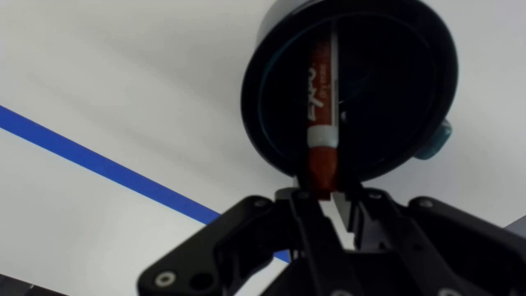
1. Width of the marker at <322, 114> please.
Approx. 1.4 cm.
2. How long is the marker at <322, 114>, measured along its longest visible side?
Approx. 8.0 cm.
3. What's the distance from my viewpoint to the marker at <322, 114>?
Approx. 14.3 cm.
